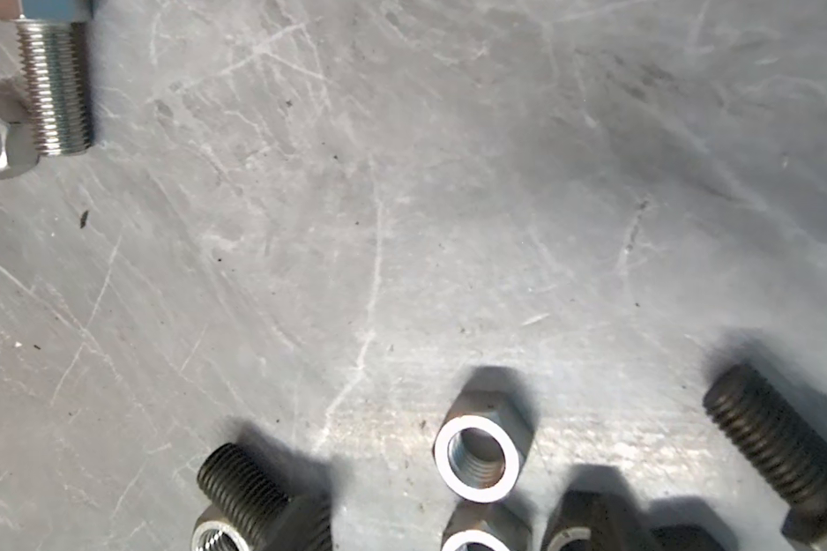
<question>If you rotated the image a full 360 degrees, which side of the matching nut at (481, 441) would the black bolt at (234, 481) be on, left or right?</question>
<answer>left</answer>
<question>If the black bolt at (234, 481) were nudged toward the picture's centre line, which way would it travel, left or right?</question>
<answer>right</answer>
